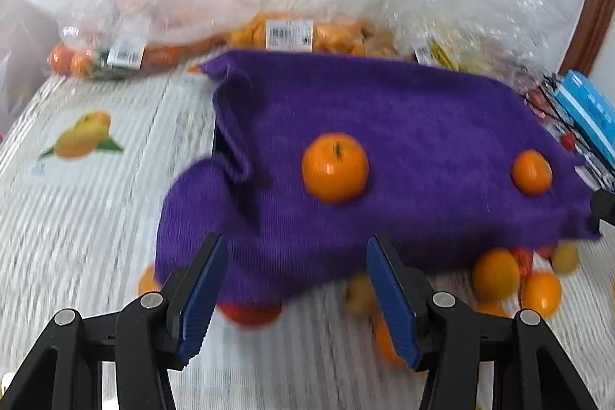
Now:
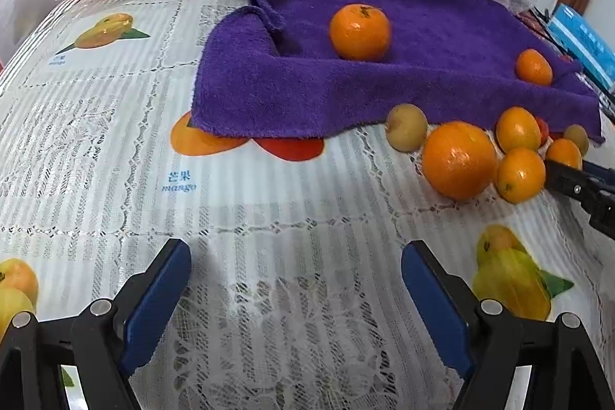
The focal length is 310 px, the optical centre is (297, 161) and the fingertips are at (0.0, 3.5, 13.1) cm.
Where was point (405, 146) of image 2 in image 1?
[361, 316]
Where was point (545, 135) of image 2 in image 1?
[528, 268]
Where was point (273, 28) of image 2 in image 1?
[235, 179]
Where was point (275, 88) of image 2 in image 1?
[229, 269]
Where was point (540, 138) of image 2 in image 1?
[519, 279]
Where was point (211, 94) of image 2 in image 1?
[167, 265]
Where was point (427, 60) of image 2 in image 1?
[411, 183]
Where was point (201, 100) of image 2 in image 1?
[159, 268]
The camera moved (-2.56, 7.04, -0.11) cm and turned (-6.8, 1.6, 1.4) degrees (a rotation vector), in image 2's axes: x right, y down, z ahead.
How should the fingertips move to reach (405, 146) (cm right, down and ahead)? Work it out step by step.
Same point in image 1: (361, 316)
Lens distortion: too large to triangulate
Estimated depth ≈ 15.9 cm
Right of the camera ≈ 5.8 cm
Down from the camera ≈ -0.8 cm
From the fingertips = (right, down, depth) - fingertips = (5.8, -0.8, 15.9) - (0.0, 3.5, 13.1) = (5.8, -4.3, 2.8) cm
Between the fingers? no
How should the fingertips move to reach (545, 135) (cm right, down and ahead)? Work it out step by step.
Same point in image 1: (528, 268)
Lens distortion: too large to triangulate
Estimated depth ≈ 17.2 cm
Right of the camera ≈ 18.1 cm
Down from the camera ≈ -1.9 cm
From the fingertips = (right, down, depth) - fingertips = (18.1, -1.9, 17.2) - (0.0, 3.5, 13.1) = (18.1, -5.4, 4.1) cm
Between the fingers? no
